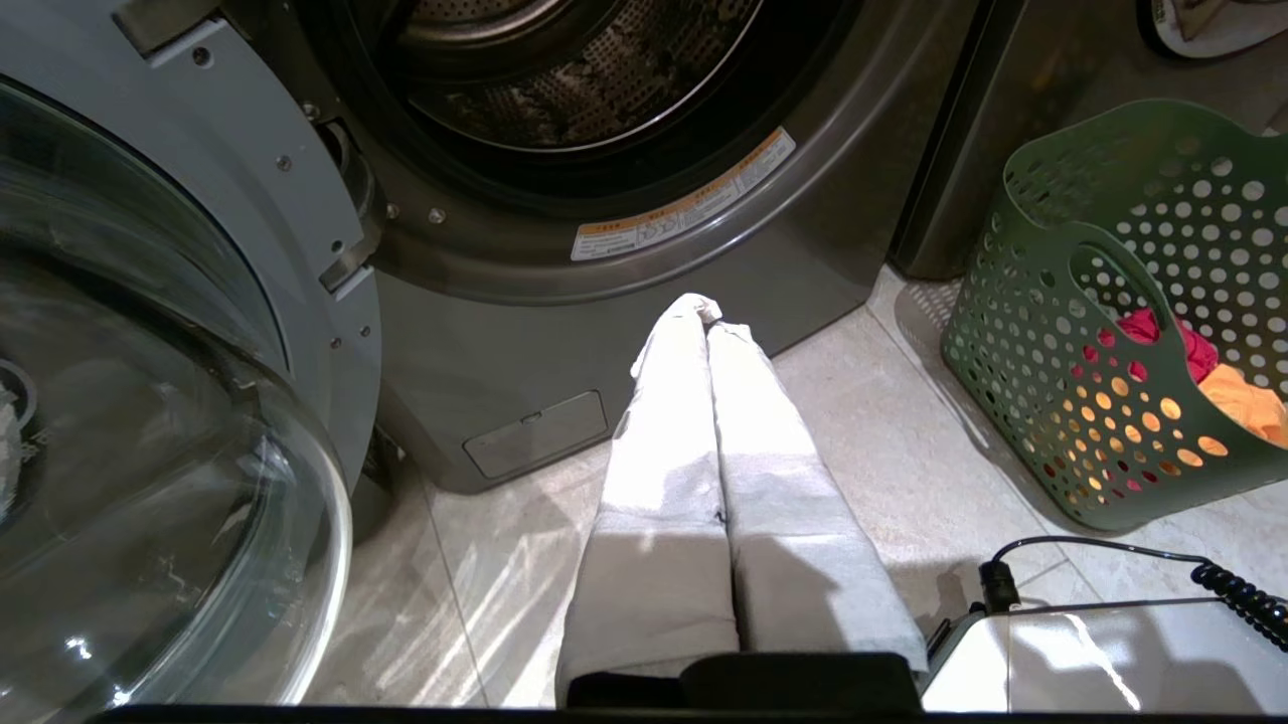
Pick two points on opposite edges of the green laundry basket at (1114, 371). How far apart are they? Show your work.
Real size ≈ 46.8 cm
Opposite edges: (1114, 110), (1114, 528)
Size in pixels = 528 - 110 = 418 px
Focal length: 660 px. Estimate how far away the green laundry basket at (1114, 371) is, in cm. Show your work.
Distance = focal length * real size / size in pixels = 660 * 46.8 / 418 = 73.9 cm
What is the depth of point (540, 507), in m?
0.853
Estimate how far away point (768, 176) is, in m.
0.665
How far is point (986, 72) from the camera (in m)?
0.696
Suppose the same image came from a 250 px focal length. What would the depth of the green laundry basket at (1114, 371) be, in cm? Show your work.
Distance = focal length * real size / size in pixels = 250 * 46.8 / 418 = 28.0 cm
